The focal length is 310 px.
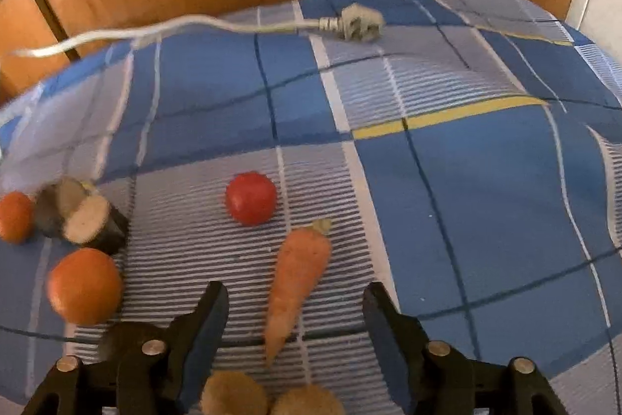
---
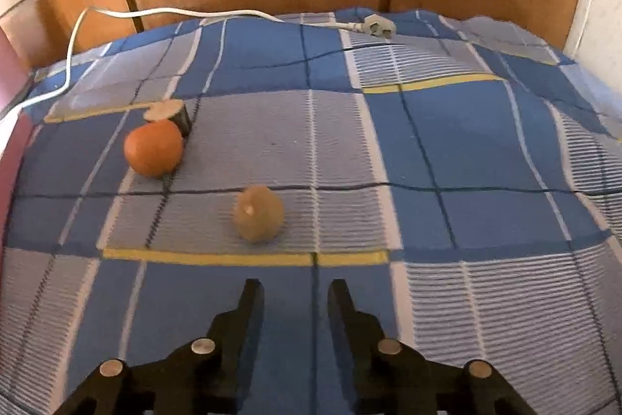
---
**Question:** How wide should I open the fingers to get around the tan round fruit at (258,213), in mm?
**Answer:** The tan round fruit at (258,213) is approximately 26 millimetres in width.

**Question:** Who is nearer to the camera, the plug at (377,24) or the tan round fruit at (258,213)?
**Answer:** Between the plug at (377,24) and the tan round fruit at (258,213), the one that comes first in depth is the tan round fruit.

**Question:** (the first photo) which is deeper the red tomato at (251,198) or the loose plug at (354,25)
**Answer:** Of the two, the red tomato at (251,198) and the loose plug at (354,25), the farther is the loose plug.

